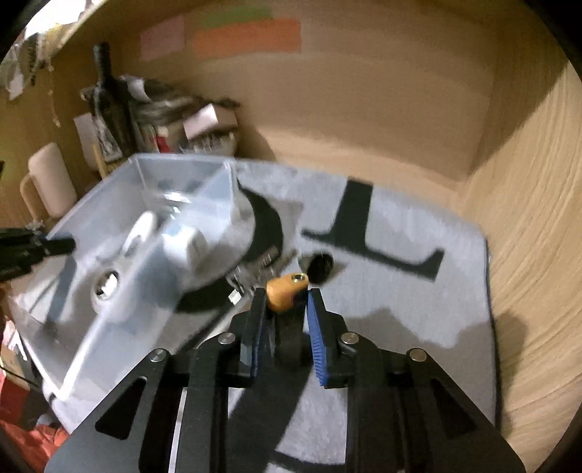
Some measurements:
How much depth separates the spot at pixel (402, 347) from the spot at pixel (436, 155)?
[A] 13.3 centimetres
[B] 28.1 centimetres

A

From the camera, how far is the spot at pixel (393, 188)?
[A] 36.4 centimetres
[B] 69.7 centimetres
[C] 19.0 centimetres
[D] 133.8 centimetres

A

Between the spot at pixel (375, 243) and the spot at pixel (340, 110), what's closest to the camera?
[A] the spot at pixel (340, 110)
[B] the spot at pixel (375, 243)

B

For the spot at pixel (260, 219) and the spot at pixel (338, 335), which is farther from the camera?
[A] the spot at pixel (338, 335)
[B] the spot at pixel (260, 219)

B

